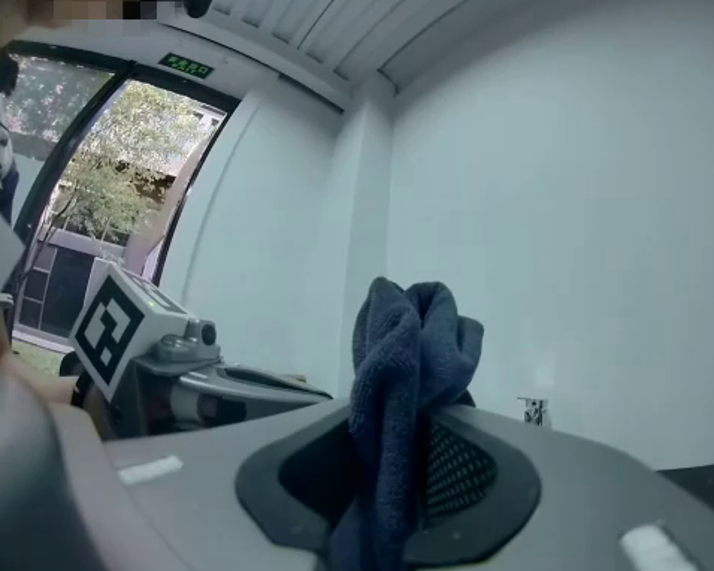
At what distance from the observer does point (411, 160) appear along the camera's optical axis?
3.166 ft

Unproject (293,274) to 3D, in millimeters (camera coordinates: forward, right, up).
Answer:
(1030, -291, 51)

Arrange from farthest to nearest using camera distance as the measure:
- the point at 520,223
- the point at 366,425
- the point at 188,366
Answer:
the point at 520,223 → the point at 188,366 → the point at 366,425

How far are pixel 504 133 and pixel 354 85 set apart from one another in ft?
4.47

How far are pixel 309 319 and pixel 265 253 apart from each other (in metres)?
0.35

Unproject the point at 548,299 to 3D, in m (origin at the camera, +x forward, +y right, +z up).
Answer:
(0.418, 0.452, -0.033)

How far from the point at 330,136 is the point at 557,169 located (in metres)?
1.31

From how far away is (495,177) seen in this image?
23.61 inches

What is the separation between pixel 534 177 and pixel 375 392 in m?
0.74

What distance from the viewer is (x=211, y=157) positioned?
907 mm

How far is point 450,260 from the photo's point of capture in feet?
2.24

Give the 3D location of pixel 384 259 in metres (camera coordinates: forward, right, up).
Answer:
(0.925, 0.113, 0.109)

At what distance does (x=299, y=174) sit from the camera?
1.15 metres

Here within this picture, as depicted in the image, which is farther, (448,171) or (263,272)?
(263,272)

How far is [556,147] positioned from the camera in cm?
43.6

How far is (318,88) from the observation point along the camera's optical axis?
4.196ft

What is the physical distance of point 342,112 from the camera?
1399 mm

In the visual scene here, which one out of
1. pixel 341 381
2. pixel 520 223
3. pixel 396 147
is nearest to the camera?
pixel 520 223

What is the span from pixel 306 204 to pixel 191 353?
110.8 cm

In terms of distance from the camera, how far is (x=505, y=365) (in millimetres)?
470

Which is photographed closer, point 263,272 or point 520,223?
point 520,223

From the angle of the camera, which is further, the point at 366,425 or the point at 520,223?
the point at 520,223

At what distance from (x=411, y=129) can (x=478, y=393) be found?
4.066 feet
